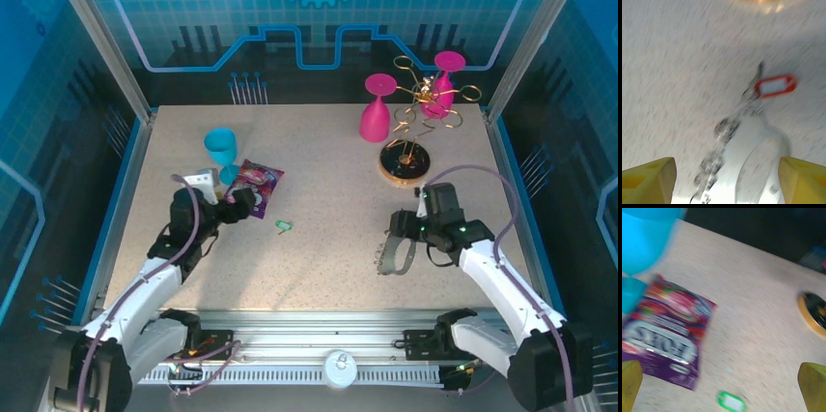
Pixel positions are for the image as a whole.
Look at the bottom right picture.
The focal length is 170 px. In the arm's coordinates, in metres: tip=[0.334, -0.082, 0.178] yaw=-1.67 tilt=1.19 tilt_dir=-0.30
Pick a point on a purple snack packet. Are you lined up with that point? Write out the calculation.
Purple snack packet: at (666, 331)
Where the gripper would land if lowered straight down: (660, 408)
Gap right in the image: about -0.019 m, after correcting for the viewing angle (in raw pixels, the point is right of the landing spot)
Gap up in the image: about 0.091 m
Image right, in the arm's axes = (cos(yaw), sin(yaw)) = (cos(-1.67), sin(-1.67)) = (-0.099, -0.995)
Image up, in the arm's axes = (-sin(yaw), cos(yaw)) = (0.995, -0.099)
Move = gap right * image right + gap up * image up = -0.019 * (-0.099, -0.995) + 0.091 * (0.995, -0.099) = (0.092, 0.010) m
New position = tip + move = (0.334, -0.082) + (0.092, 0.010) = (0.426, -0.072) m
Distance to move = sqrt(0.092^2 + 0.010^2) = 0.093 m
Lined up (within 0.02 m)? 0.093 >= 0.02, so no
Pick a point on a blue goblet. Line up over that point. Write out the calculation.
Blue goblet: at (632, 246)
Where the gripper would land if lowered straight down: (660, 408)
Gap right in the image: about -0.080 m
Gap up in the image: about 0.113 m
Image right, in the arm's axes = (cos(yaw), sin(yaw)) = (cos(-1.67), sin(-1.67)) = (-0.099, -0.995)
Image up, in the arm's axes = (-sin(yaw), cos(yaw)) = (0.995, -0.099)
Move = gap right * image right + gap up * image up = -0.080 * (-0.099, -0.995) + 0.113 * (0.995, -0.099) = (0.120, 0.068) m
New position = tip + move = (0.334, -0.082) + (0.120, 0.068) = (0.454, -0.014) m
Distance to move = sqrt(0.120^2 + 0.068^2) = 0.138 m
Already lined up (within 0.02 m)? 0.138 >= 0.02, so no
